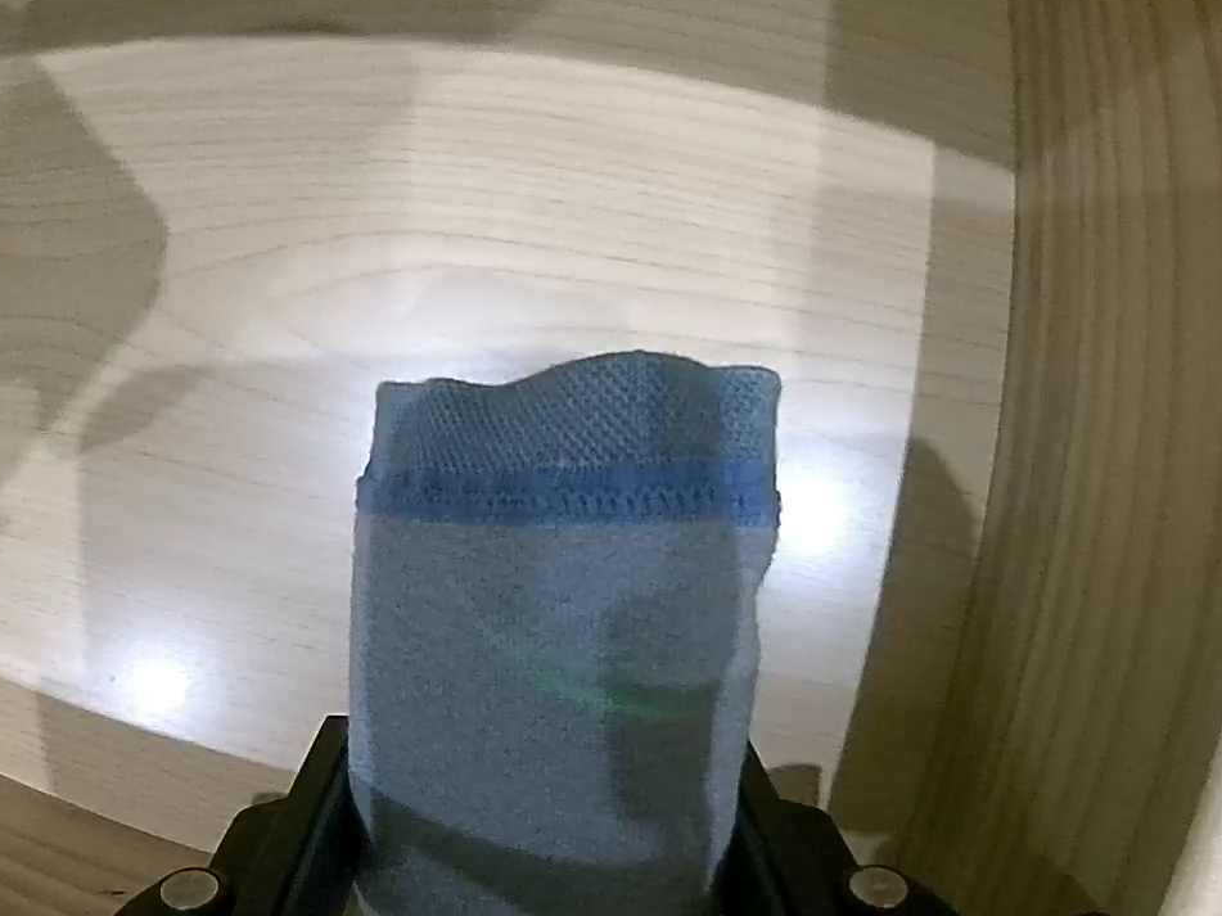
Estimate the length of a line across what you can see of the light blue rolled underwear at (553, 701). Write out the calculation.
Physical size ≈ 4.4 cm
Endpoints: (350, 676), (750, 726)
Size in pixels = sqrt((750 - 350)^2 + (726 - 676)^2) = 403 px
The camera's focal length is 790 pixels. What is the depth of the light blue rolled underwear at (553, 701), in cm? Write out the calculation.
Distance = focal length * physical size / size in pixels = 790 * 4.4 / 403 = 8.6 cm
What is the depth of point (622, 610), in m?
0.076
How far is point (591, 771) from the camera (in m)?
0.081
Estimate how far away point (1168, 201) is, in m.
0.077
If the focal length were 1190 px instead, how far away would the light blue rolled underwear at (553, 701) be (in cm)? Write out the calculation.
Distance = focal length * physical size / size in pixels = 1190 * 4.4 / 403 = 13.0 cm
